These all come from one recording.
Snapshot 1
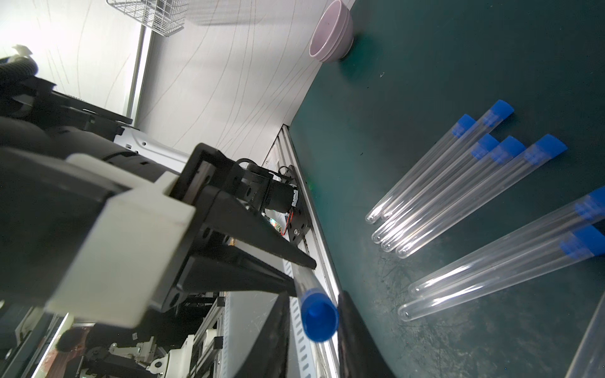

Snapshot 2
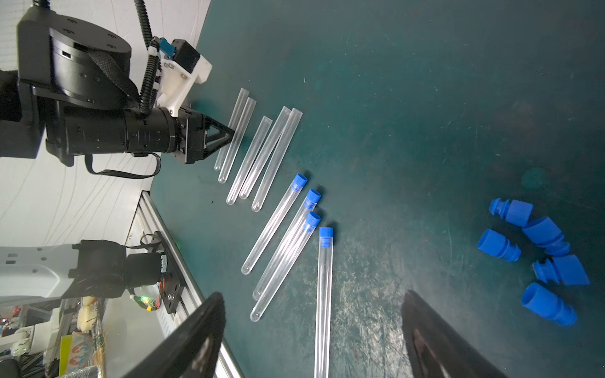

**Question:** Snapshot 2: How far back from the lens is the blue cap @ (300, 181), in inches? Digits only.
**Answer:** 10.6

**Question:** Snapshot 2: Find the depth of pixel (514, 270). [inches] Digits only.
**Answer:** 5.8

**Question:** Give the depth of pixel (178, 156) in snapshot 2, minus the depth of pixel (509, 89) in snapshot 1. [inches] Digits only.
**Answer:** 4.1

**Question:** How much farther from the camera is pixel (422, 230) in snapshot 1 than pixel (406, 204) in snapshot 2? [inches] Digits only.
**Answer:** 1.3

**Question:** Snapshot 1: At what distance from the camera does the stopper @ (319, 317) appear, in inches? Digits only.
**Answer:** 3.4

